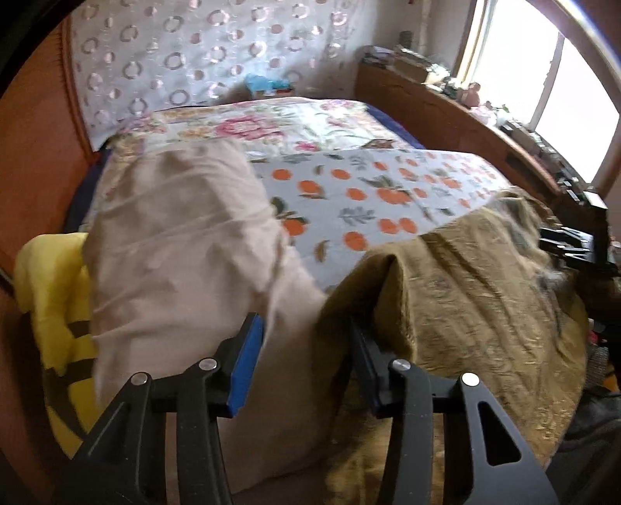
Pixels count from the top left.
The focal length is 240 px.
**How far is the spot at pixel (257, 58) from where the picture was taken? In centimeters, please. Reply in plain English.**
That's 129.4 cm.

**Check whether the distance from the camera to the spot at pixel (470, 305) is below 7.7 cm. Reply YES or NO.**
NO.

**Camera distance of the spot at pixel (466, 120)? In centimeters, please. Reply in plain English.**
The spot at pixel (466, 120) sits about 104.5 cm away.

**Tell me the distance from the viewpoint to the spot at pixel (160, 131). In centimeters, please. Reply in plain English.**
Depth: 76.2 cm.

